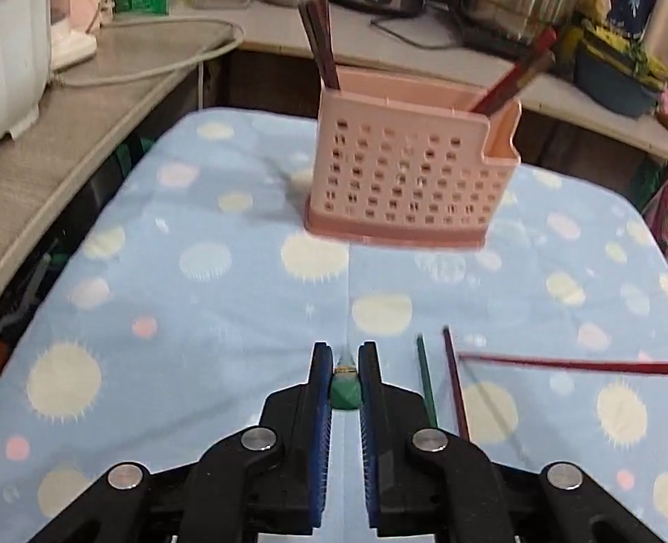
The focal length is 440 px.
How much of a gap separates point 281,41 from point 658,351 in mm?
726

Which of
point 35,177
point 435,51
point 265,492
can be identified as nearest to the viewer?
point 265,492

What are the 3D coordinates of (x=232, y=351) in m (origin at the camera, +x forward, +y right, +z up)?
(0.316, -0.075, -0.060)

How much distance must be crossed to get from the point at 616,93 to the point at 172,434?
0.99 meters

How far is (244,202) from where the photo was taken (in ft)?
1.41

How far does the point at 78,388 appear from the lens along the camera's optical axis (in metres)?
0.27

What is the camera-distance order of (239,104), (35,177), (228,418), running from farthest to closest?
1. (239,104)
2. (35,177)
3. (228,418)

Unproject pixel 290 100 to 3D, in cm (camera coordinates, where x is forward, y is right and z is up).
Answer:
(85.5, -9.3, 35.4)

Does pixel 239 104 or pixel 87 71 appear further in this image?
pixel 239 104

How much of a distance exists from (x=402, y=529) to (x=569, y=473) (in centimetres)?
3.1

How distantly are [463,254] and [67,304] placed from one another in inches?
14.60

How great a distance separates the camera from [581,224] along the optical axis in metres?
0.49

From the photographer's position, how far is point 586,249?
458 millimetres

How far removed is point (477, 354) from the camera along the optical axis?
1.123 ft

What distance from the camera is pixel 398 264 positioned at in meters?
0.40

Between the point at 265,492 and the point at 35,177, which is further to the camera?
the point at 35,177

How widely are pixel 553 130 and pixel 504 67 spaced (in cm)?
17.9

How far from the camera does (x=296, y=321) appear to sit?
343 mm

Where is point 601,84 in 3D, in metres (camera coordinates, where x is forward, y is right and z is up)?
(0.751, 0.579, 0.395)

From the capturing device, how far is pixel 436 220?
403 mm

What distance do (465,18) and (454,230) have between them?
722 mm

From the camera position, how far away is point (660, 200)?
87.1cm

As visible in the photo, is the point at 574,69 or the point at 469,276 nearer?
the point at 469,276
